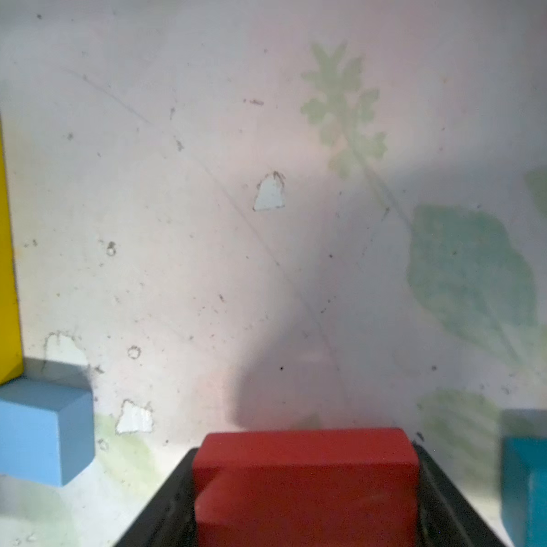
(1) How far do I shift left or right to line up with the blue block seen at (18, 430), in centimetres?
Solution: I'd say 9.6 cm to the left.
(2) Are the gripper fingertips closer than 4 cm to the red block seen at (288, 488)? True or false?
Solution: true
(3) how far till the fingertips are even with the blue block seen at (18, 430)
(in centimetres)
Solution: 1.0 cm forward.
